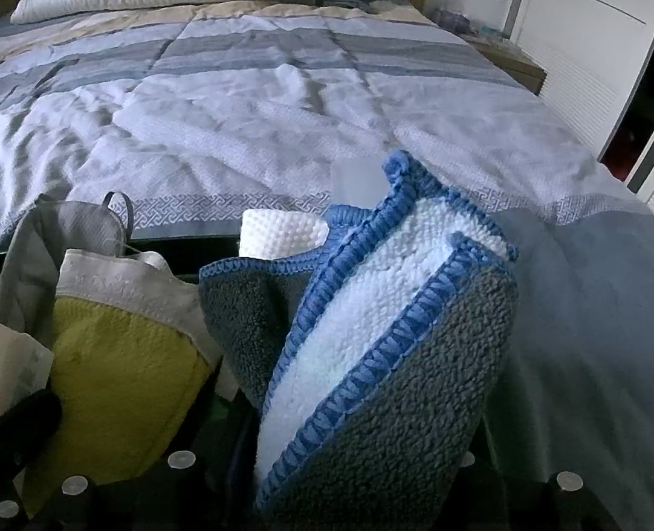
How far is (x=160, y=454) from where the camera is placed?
0.447ft

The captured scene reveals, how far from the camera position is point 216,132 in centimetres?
33.5

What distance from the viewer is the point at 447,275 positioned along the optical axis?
7.2 cm

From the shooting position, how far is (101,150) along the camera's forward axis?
0.314 meters

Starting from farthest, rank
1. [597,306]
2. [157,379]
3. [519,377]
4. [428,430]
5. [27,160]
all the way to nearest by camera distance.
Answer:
[27,160] > [597,306] > [519,377] > [157,379] > [428,430]

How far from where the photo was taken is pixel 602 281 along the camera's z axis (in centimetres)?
26.7

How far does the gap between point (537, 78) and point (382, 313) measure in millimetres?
1609

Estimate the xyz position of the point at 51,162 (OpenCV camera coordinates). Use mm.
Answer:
(-271, -110, 294)

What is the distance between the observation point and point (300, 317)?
0.086 meters

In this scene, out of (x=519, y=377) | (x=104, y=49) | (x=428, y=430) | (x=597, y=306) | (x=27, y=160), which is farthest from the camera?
(x=104, y=49)

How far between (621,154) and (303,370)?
58.28 inches

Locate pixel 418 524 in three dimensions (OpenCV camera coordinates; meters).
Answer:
(0.019, 0.052, 0.062)

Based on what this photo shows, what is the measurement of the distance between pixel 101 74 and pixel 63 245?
0.468m

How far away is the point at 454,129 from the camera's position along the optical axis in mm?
405

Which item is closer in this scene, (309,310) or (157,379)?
(309,310)

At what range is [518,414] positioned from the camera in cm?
18.0

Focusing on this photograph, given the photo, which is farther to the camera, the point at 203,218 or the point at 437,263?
the point at 203,218

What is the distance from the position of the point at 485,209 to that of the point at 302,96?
0.242m

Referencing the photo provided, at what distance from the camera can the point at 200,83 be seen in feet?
1.428

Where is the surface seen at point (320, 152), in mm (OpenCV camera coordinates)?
(-6, -101, 330)

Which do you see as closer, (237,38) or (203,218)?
(203,218)

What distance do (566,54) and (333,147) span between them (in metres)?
1.391

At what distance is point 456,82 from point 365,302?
575mm
